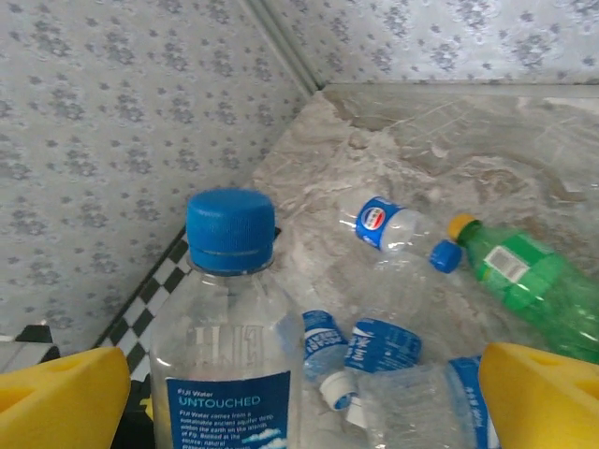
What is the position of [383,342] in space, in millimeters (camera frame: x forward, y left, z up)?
(317, -72, -102)

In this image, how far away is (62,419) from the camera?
0.070 m

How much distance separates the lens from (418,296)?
342mm

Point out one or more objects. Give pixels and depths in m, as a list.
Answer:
- small blue-labelled bottle [393,226]: 0.387 m

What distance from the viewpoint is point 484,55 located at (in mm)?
486

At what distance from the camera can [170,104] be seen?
62.1cm

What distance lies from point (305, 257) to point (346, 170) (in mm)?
152

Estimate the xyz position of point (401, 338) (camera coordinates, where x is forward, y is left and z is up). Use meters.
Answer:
(0.318, -0.088, -0.099)

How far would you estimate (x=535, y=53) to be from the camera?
440 mm

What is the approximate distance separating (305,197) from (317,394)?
0.293 m

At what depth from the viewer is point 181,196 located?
26.60 inches

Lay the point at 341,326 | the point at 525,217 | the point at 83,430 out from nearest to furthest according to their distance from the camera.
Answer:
the point at 83,430 → the point at 525,217 → the point at 341,326

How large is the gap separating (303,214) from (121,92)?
34.5 cm

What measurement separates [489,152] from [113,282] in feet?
2.030

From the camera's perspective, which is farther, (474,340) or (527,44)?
(527,44)

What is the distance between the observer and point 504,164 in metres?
0.417

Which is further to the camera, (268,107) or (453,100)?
(268,107)

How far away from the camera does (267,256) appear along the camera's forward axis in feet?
0.422
